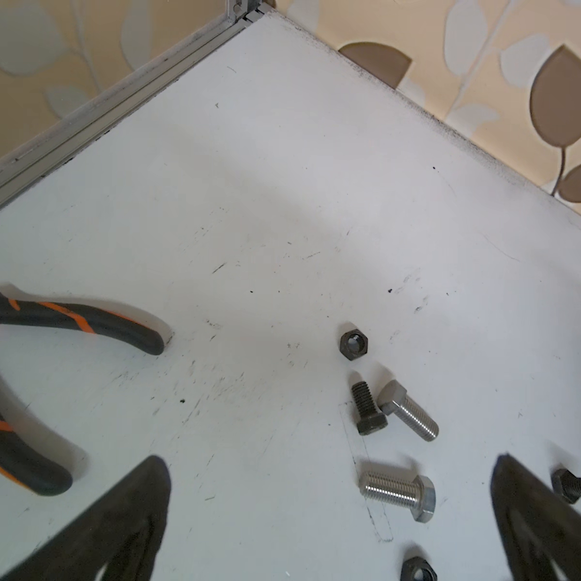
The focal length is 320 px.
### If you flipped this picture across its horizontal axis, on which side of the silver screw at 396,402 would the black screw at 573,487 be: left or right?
right

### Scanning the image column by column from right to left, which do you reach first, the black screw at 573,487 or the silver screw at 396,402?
the black screw

